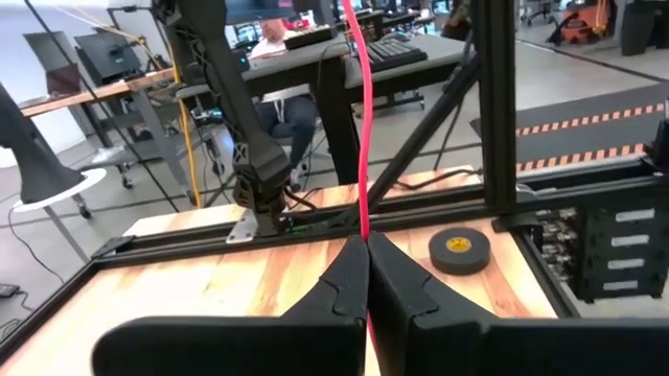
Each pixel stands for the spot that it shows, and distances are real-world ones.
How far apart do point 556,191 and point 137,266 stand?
2.336ft

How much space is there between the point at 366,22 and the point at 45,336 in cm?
313.5

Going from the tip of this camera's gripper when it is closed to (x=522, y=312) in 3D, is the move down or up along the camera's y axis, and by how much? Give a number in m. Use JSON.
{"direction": "down", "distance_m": 0.110}

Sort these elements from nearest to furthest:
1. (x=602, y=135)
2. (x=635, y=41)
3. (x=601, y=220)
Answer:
(x=601, y=220), (x=602, y=135), (x=635, y=41)

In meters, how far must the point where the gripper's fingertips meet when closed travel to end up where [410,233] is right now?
0.422

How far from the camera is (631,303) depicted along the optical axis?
1.730ft

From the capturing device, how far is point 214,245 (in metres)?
0.587

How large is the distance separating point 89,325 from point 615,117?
2.856m

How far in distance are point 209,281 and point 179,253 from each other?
11.5 cm

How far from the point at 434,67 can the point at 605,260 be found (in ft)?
1.761

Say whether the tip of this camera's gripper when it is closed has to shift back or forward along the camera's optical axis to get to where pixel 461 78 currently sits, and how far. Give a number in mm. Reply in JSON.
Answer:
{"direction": "forward", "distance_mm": 310}

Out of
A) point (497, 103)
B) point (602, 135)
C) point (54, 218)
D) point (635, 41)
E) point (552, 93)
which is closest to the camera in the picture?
point (497, 103)

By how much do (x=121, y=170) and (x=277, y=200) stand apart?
356.9 centimetres

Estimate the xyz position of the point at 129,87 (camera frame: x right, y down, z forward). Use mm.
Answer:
(-1406, -704, 2267)

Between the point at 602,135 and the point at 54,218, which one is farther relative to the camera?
the point at 602,135

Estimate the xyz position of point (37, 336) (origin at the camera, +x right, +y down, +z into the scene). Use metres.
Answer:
(-0.454, 0.221, 0.508)

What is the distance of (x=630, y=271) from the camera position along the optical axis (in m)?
0.502

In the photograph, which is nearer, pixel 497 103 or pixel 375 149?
pixel 497 103

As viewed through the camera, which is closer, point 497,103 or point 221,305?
point 497,103

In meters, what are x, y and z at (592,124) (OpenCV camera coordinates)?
(1.663, -0.434, 2.184)

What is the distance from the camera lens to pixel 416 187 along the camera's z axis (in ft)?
2.032

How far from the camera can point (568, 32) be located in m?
3.982

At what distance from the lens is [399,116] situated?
324.2 cm

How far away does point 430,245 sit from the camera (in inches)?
17.88

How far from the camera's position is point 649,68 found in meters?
2.836

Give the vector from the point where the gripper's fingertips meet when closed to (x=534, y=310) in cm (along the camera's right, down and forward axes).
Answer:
(19.8, 10.7, 24.4)

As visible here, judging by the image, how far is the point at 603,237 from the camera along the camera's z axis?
482 mm
